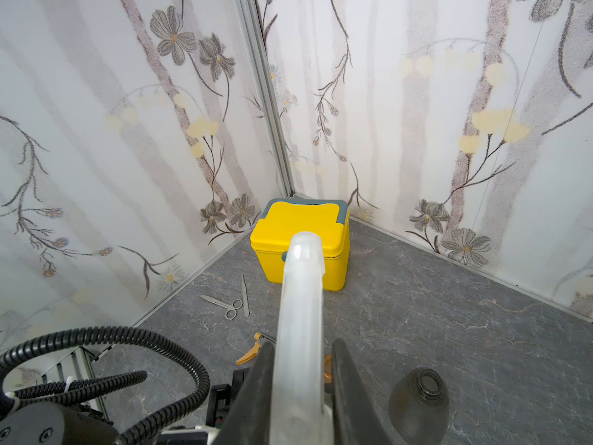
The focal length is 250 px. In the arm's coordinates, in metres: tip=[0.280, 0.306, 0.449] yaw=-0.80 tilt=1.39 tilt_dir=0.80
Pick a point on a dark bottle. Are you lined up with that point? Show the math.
Dark bottle: at (418, 404)
Where the gripper would land if lowered vertically: (300, 359)
Gap right in the image ~ 0.100 m
Gap up in the image ~ 0.079 m (measured parallel to the ground, though from here the point appears below the landing spot)
Image right, in the arm's axes = (cos(yaw), sin(yaw)) = (cos(-0.80), sin(-0.80)) = (0.697, -0.717)
Image up, in the arm's axes = (-sin(yaw), cos(yaw)) = (0.717, 0.697)
Move = gap right * image right + gap up * image up = 0.100 * (0.697, -0.717) + 0.079 * (0.717, 0.697) = (0.126, -0.017) m
Target = tip + move = (0.280, 0.306) + (0.126, -0.017) = (0.406, 0.289) m
Length of the move = sqrt(0.126**2 + (-0.017)**2) = 0.127 m
Lined up (within 0.02 m)? 0.127 >= 0.02, so no
